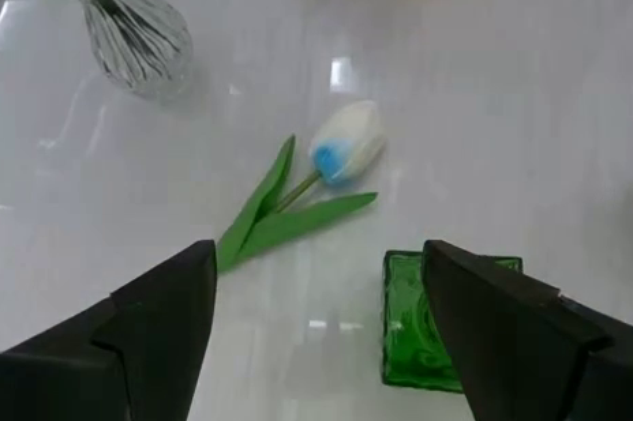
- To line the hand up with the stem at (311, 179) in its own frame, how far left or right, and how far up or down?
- Shift 0.7 cm right and 2.5 cm down.
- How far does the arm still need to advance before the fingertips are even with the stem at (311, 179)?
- It's 14.6 cm.
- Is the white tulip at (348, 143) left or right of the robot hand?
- Right, that's it.
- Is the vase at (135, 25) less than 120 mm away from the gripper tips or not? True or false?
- False
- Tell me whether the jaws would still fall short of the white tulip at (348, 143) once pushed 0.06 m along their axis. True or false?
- True
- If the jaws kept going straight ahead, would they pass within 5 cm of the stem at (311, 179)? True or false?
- True
